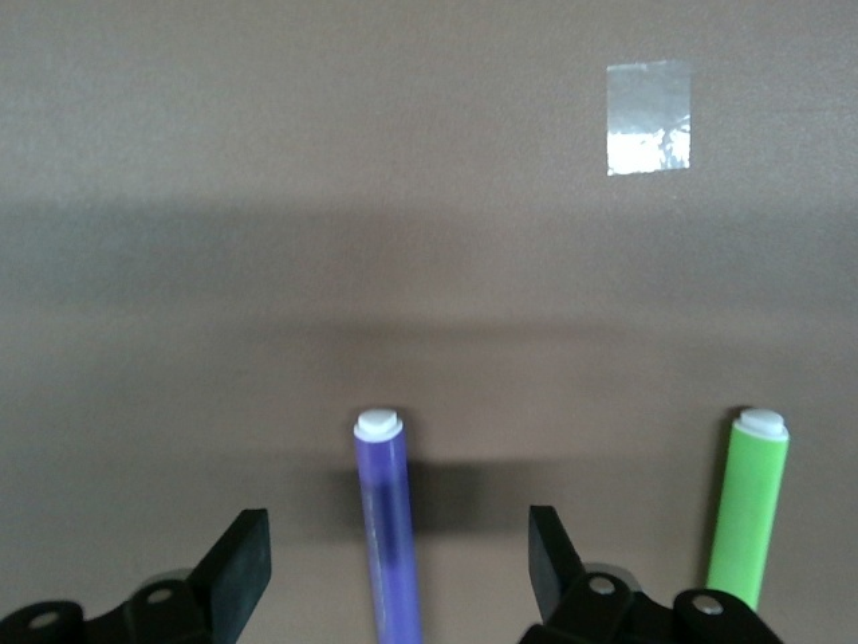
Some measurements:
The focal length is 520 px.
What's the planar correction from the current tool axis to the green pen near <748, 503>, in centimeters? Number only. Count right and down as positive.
11.3, -0.5

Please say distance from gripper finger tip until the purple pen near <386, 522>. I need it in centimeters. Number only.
0.7

